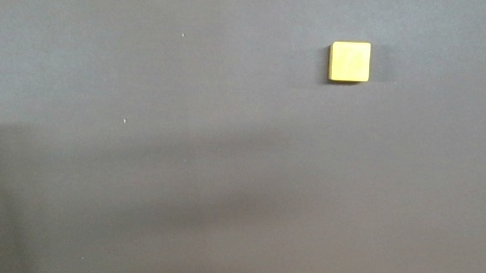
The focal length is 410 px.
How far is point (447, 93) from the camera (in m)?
0.585
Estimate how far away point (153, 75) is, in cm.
58.9
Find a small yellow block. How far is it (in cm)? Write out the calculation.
Location: (348, 56)
Edge pixels: (329, 60), (369, 62)
Size in pixels = √((369 - 329)² + (62 - 60)²) = 40 px
True size ≈ 5.4 cm
Depth = focal length × true size / size in pixels = 410 × 5.4 / 40 = 55.4 cm
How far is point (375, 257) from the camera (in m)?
0.638
